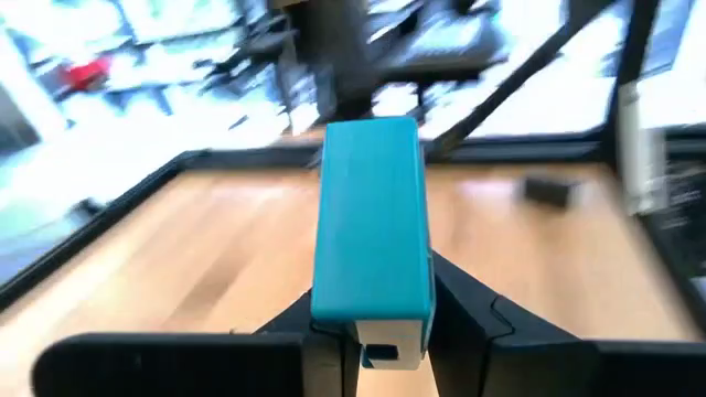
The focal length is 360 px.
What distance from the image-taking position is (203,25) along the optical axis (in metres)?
2.650

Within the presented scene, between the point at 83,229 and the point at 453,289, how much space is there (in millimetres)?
641

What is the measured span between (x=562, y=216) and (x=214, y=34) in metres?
2.915

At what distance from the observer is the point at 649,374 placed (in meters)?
0.035

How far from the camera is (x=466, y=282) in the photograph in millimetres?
81

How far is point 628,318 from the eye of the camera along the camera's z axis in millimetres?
295

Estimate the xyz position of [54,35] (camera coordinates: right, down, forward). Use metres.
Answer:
(-2.010, -1.112, 2.358)

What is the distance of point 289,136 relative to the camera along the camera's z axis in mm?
735

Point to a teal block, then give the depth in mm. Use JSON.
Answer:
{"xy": [370, 221], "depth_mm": 68}

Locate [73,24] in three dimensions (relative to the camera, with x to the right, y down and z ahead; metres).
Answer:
(-1.939, -1.219, 2.424)

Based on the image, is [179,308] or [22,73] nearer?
[179,308]

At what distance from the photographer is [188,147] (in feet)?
2.481

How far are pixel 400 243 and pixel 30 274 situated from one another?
602 millimetres

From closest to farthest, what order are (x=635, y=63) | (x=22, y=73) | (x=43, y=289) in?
(x=635, y=63), (x=43, y=289), (x=22, y=73)

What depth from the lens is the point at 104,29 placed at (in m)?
2.516

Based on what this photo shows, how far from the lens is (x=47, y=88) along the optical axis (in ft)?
7.287

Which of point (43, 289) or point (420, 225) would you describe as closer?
point (420, 225)

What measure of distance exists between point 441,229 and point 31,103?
279.9 cm
